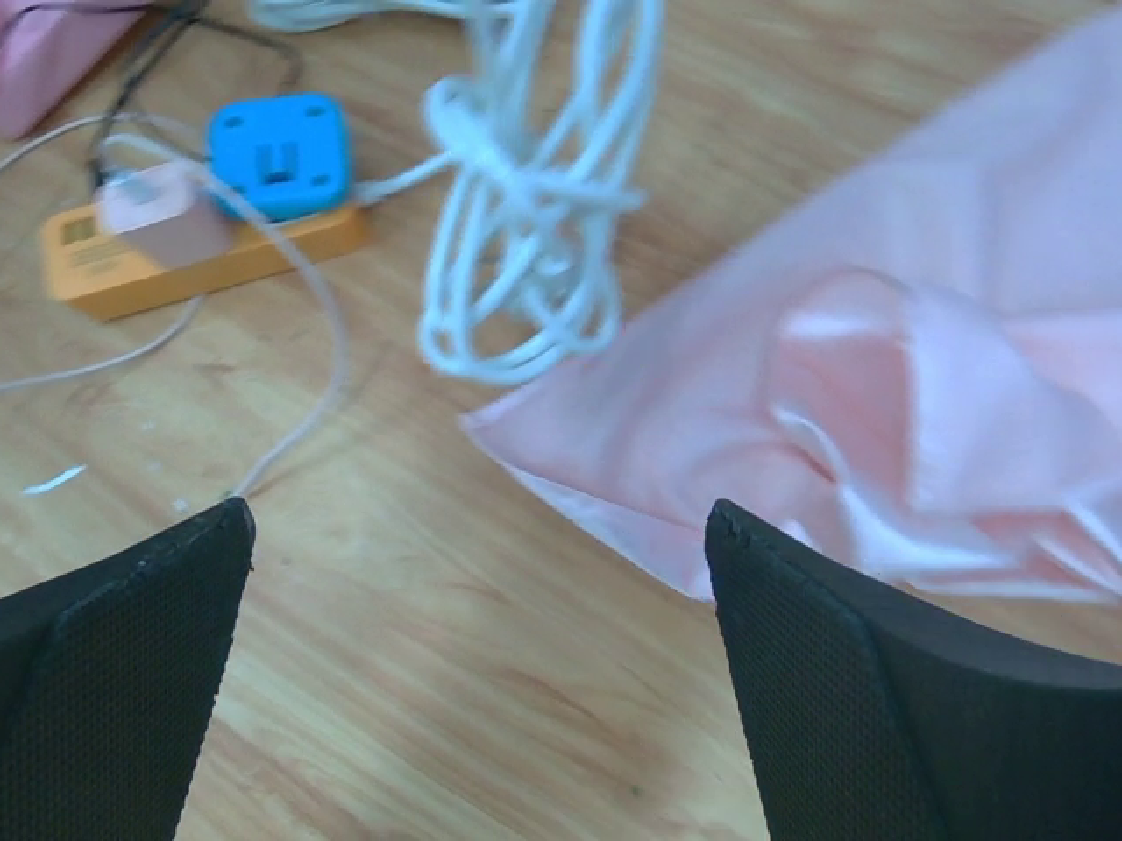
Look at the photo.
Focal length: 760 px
To pan the camera from the blue plug toward the orange power strip, which way should it turn, right or left? Return JSON.
Answer: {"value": "left"}
In a Cartesian frame with y pointing up over the image, would subtracting the y of the orange power strip from the y of the blue plug give a positive or negative number? Return JSON.
Answer: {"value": "positive"}
Ignoring the half of the frame that the orange power strip is missing from, which half remains to look at, right or left? Return JSON.
Answer: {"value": "left"}
To centre the blue plug in a zoomed-in view, which direction should the image itself be dragged, right or left? Return JSON.
Answer: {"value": "right"}
